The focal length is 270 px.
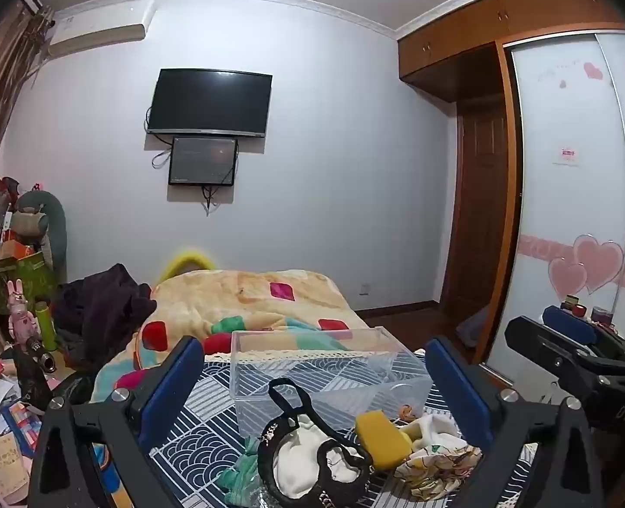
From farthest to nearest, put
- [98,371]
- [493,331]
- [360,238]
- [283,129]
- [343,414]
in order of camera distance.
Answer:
[360,238]
[283,129]
[493,331]
[98,371]
[343,414]

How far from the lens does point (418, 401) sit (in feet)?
0.991

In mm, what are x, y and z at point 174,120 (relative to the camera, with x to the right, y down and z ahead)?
(-800, -775, 1259)

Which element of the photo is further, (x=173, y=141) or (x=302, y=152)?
(x=302, y=152)

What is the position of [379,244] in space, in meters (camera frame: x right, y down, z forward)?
(0.514, -0.074, 2.021)

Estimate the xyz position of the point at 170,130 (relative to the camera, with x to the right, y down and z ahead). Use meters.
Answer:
(-0.816, -0.720, 1.265)

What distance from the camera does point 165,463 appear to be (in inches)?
7.37

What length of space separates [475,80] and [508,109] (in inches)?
30.66

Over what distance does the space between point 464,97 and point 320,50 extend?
1.352 m

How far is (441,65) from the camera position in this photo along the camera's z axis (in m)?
1.420

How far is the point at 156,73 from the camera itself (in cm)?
117.8

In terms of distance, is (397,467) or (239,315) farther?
(239,315)

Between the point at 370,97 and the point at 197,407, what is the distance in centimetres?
209.7

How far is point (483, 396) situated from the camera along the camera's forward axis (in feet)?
0.203

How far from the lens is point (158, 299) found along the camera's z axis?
0.752 metres

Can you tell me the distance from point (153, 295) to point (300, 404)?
0.750 meters

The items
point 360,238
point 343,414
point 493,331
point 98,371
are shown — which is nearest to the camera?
point 343,414

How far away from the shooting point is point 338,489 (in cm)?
14.2

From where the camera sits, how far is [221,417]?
28.0 cm

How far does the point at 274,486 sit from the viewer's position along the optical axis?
0.156 metres

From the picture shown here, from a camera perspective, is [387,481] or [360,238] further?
[360,238]

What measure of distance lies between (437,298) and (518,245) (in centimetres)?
135.6

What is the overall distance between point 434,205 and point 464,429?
2.397 m
